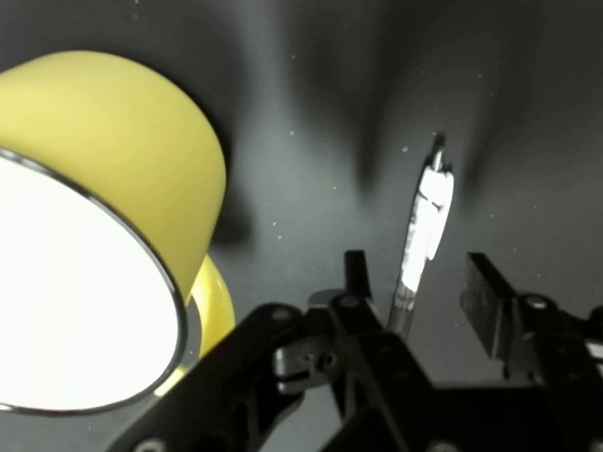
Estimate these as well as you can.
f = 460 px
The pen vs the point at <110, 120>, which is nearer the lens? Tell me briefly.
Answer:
It looks like the point at <110, 120> is nearer.
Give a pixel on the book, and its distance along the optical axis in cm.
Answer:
This image doesn't seem to have a book in it.
